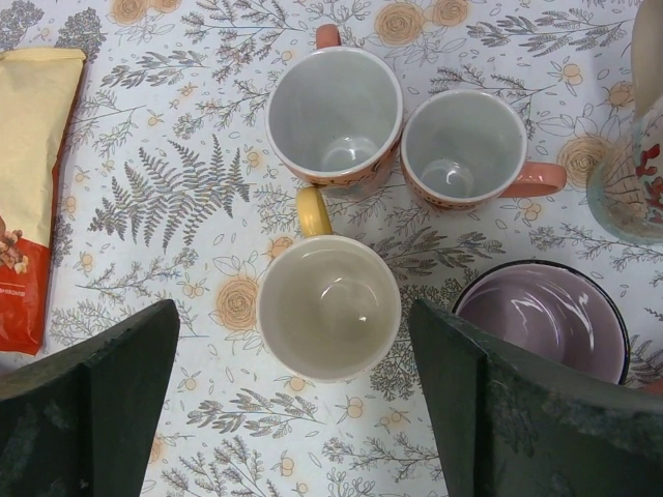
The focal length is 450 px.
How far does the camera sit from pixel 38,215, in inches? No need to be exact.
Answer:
Close to 15 in.
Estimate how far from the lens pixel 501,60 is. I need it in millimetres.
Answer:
Depth: 357 mm.
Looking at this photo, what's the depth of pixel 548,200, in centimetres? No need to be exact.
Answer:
Its depth is about 34 cm.
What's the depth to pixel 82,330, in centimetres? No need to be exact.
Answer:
38 cm from the camera.
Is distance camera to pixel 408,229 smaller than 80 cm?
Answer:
yes
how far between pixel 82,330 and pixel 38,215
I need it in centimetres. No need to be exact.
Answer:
About 11 cm.
